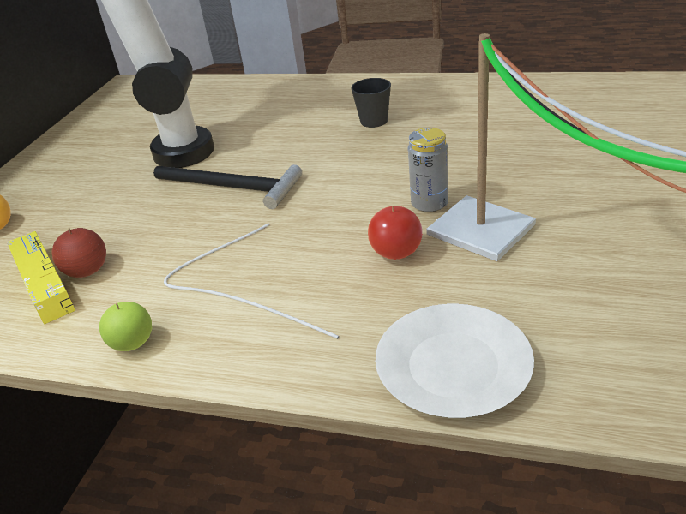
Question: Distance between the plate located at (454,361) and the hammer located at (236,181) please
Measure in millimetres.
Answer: 577

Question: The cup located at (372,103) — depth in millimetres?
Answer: 1332

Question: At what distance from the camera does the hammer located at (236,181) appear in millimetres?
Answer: 1220

